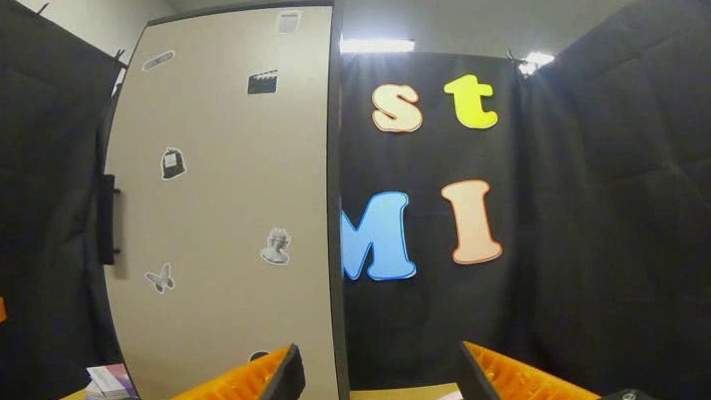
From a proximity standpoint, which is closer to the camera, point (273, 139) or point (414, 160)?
point (273, 139)

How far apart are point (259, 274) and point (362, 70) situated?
105.4 cm

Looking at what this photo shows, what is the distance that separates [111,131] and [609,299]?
44.91 inches

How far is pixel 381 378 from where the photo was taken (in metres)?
0.853

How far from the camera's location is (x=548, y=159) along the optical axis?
3.027 ft

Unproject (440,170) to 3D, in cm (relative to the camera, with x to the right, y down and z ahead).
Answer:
(27.7, -10.8, 100.8)

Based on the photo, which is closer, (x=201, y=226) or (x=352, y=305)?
(x=201, y=226)

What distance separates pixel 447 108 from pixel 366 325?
0.887 metres

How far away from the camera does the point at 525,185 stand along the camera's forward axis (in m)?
0.980

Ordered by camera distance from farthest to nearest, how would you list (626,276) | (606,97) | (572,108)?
(572,108), (606,97), (626,276)

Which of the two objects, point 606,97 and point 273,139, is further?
point 606,97

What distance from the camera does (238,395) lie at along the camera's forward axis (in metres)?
0.093

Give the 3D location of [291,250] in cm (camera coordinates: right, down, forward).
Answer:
(-7.7, 6.7, 36.9)

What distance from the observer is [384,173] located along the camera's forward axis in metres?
1.006

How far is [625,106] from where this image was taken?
0.622 meters

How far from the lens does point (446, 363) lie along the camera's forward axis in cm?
84.8

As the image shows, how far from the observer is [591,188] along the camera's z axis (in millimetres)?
744

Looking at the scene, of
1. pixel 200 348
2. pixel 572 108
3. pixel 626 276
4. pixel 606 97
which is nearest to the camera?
pixel 200 348

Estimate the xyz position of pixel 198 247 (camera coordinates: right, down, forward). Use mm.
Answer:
(-197, 65, 360)

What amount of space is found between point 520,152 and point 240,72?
982 mm

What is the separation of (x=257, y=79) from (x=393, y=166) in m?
0.676

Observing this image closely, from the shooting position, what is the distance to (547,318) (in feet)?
2.620

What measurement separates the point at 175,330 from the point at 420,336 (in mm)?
737
